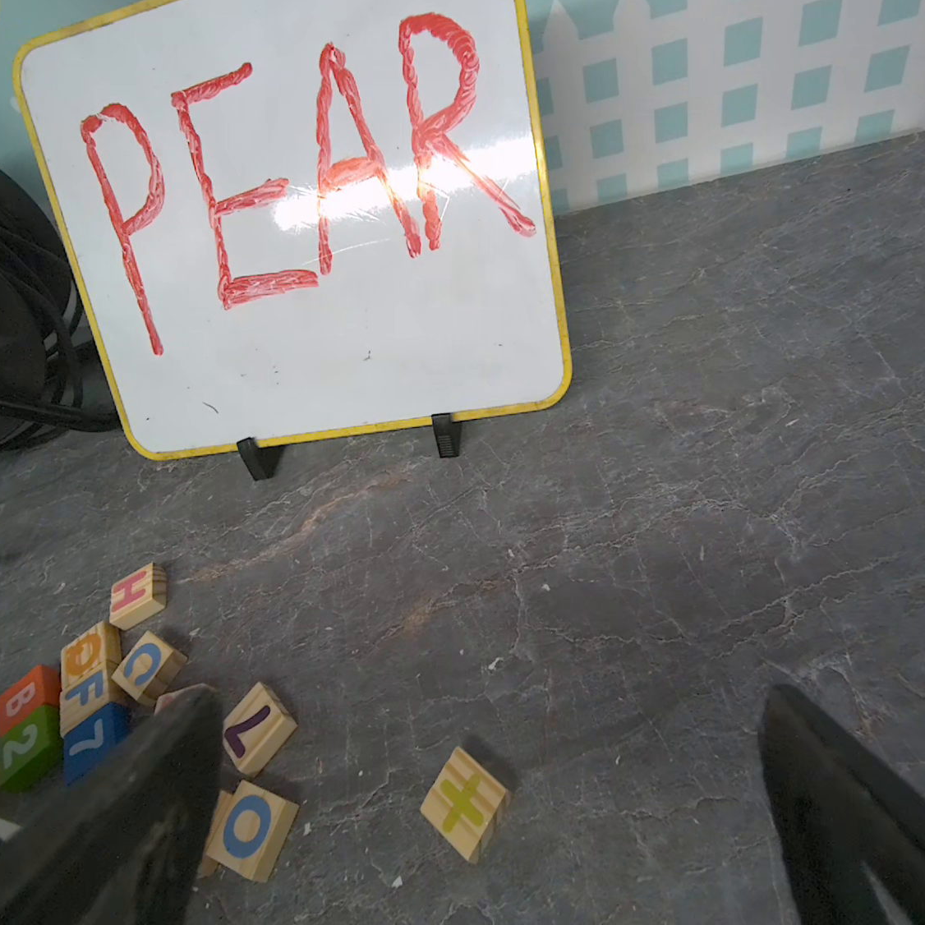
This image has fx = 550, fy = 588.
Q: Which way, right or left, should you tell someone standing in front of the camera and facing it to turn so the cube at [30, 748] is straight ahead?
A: Right.
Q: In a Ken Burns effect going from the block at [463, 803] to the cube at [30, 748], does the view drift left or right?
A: Left.
